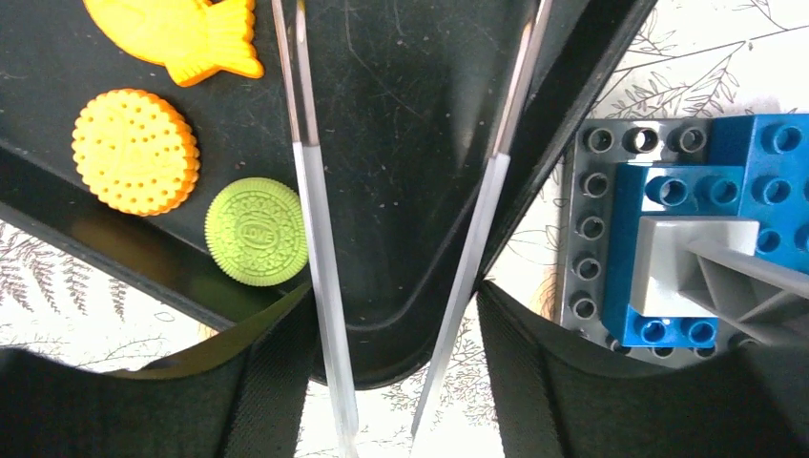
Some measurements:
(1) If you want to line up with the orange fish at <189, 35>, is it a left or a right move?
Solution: left
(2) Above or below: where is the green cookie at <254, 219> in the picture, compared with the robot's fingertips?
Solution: above
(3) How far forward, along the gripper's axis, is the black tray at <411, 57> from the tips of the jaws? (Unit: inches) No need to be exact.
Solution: 3 inches
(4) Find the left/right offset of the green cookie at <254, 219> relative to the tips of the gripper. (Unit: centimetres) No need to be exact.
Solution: left by 6 centimetres
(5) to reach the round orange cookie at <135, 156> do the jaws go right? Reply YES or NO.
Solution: NO
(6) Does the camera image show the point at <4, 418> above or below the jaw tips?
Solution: below
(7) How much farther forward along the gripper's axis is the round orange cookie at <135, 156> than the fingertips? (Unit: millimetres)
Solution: 41 millimetres
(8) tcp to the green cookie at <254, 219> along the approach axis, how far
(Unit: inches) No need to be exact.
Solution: 1 inch
